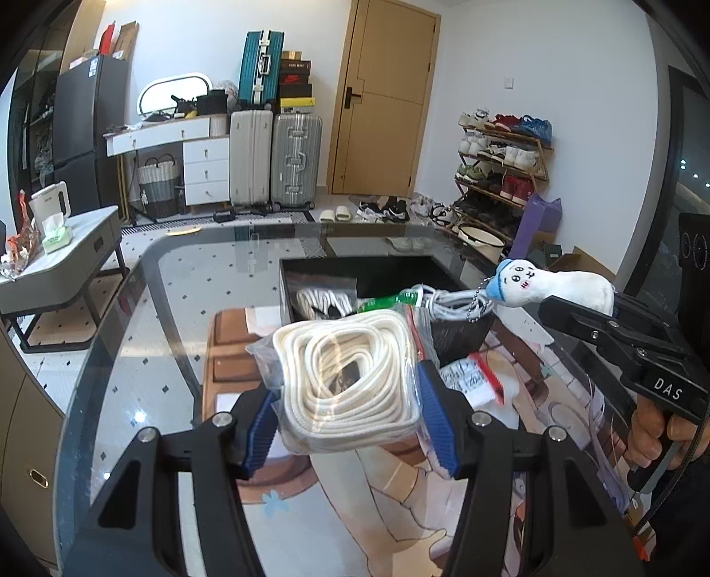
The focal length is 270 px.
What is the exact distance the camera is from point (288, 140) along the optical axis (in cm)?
164.7

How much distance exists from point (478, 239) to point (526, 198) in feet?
1.818

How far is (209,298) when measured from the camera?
316 millimetres

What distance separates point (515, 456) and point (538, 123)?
1806 millimetres

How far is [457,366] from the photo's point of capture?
0.221 metres

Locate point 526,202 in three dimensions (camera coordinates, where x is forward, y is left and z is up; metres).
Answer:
(1.291, -1.009, 0.540)

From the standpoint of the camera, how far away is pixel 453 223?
189.5 cm

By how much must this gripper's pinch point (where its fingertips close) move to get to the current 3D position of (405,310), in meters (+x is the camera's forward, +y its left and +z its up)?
(0.025, -0.030, 0.026)

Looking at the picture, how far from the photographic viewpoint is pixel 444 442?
7.6 cm

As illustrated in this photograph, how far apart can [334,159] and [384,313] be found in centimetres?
252.0

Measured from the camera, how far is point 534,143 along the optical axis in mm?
1140

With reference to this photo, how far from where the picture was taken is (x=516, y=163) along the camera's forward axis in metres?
1.257

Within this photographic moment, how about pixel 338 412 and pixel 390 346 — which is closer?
pixel 338 412

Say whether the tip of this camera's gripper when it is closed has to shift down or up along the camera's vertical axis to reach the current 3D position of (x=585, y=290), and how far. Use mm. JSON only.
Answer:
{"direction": "up", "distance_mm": 38}

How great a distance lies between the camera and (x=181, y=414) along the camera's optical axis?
7.12 inches

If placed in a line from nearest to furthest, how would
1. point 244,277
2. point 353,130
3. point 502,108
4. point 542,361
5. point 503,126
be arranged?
point 542,361 → point 244,277 → point 503,126 → point 502,108 → point 353,130

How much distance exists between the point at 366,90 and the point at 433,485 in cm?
270.3

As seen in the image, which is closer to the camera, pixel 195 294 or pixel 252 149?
pixel 195 294

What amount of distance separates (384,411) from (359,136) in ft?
8.601

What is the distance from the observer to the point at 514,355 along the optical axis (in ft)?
0.960

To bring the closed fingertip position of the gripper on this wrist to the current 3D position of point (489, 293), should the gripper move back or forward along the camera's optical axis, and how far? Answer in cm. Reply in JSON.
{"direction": "forward", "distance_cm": 4.6}

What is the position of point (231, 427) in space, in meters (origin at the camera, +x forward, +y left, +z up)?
(0.073, 0.038, -0.042)

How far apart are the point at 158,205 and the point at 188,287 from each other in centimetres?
191.7

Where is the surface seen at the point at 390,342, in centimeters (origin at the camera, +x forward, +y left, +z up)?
(13.1, -1.8, -2.3)

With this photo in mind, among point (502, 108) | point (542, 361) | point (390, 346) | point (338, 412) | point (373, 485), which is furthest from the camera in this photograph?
point (502, 108)

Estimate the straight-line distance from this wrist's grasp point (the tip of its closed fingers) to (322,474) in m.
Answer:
0.101

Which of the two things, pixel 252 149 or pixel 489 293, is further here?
pixel 252 149
